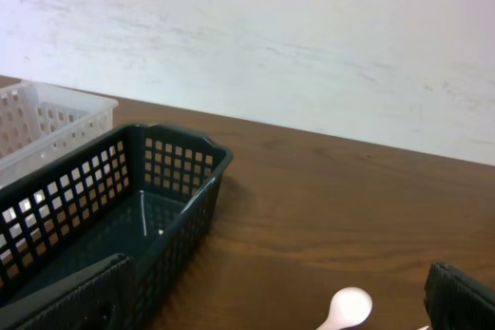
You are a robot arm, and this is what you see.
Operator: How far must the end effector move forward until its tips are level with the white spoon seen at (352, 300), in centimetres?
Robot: The white spoon seen at (352, 300): 13.7 centimetres.
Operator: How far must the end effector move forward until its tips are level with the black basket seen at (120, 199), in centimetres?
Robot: The black basket seen at (120, 199): 22.8 centimetres.
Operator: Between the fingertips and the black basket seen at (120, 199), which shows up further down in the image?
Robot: The fingertips are further down in the image.
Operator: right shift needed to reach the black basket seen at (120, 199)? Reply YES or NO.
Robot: NO
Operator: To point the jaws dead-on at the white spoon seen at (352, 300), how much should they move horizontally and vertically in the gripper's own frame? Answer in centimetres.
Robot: Go 6.7 centimetres right and 15.8 centimetres down.
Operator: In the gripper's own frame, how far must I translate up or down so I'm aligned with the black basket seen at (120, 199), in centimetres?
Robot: Move 10.3 centimetres down.
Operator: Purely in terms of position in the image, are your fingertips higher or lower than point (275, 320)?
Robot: The fingertips are higher in the image.
